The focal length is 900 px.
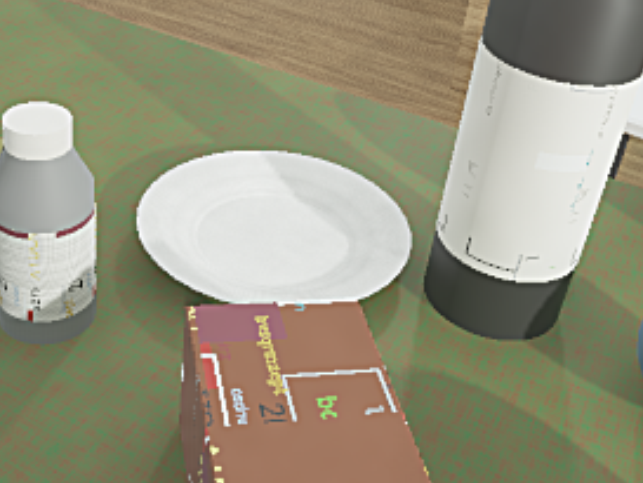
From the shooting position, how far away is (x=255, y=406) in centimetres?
33.2

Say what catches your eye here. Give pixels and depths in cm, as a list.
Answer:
- plate (274, 229): 53.6 cm

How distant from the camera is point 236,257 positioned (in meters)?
0.51

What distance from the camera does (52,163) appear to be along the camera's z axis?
394 millimetres

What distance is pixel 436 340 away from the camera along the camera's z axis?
48.1 cm

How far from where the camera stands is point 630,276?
0.55m

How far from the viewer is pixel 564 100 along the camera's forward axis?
405mm

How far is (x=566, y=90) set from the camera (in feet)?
1.32
